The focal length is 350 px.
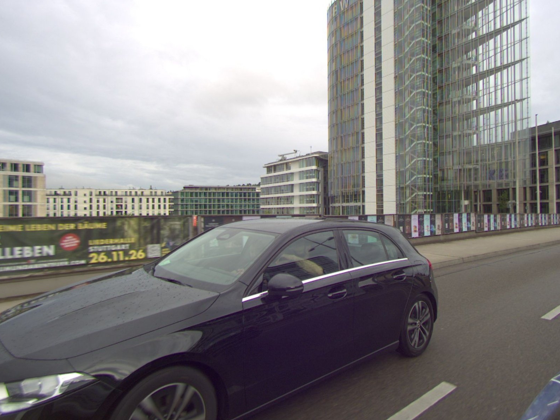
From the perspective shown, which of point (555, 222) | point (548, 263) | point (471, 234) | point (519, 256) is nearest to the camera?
point (548, 263)

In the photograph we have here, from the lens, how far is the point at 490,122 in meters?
70.5

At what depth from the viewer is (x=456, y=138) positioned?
76.3 meters

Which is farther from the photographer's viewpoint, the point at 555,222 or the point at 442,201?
the point at 442,201

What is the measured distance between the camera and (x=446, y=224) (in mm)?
15246

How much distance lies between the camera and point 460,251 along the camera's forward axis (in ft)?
37.7

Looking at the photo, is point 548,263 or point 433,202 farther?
point 433,202

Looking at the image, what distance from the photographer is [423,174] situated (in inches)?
2993

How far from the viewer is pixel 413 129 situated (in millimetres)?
78374

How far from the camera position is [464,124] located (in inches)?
2950

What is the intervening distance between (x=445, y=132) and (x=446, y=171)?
833 cm

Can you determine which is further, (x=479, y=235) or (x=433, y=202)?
(x=433, y=202)

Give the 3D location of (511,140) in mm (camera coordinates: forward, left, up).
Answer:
(68170, -45151, 13044)

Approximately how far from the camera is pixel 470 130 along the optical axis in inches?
2937

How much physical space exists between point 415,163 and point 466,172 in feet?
35.6

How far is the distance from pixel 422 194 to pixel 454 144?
654 inches

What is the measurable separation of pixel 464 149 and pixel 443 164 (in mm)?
5580

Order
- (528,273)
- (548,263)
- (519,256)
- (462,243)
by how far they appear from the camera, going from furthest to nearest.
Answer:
(462,243), (519,256), (548,263), (528,273)

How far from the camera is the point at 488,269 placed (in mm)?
8739

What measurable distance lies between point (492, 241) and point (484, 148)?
70.1 meters

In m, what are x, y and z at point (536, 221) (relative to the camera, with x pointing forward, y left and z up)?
(25.03, -18.34, -0.81)

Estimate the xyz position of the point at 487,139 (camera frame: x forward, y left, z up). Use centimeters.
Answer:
(7476, -4438, 1467)

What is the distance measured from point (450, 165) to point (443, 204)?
8.60 m
